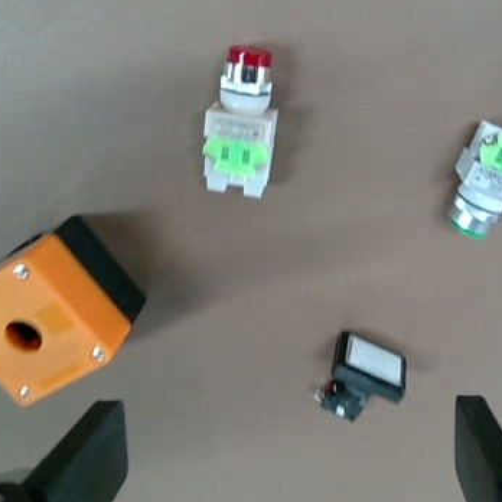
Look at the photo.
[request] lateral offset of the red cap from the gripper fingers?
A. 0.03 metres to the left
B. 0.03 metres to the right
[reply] A. 0.03 metres to the left
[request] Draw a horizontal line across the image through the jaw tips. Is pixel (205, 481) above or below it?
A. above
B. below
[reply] B. below
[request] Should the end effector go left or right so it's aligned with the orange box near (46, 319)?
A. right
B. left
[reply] B. left
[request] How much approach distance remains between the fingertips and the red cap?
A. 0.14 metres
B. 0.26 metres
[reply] A. 0.14 metres
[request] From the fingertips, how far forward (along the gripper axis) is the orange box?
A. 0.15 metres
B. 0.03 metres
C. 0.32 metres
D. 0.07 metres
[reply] A. 0.15 metres
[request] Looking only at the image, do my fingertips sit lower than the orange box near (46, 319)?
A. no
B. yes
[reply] B. yes
